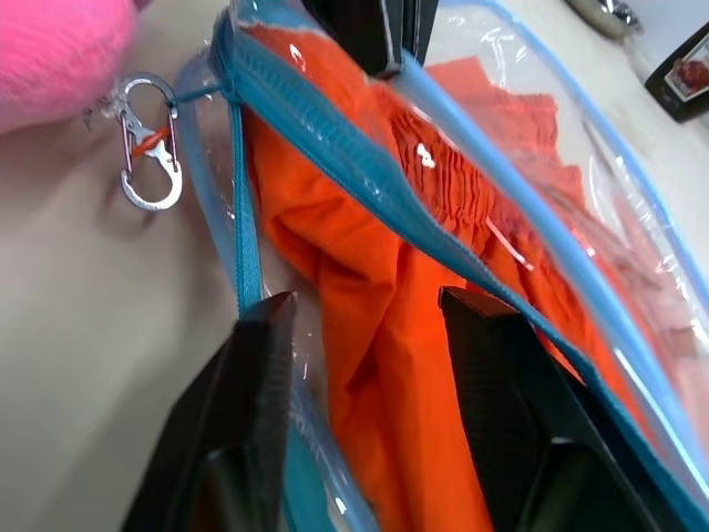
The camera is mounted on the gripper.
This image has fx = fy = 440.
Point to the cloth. (377,334)
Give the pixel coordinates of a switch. switch not found
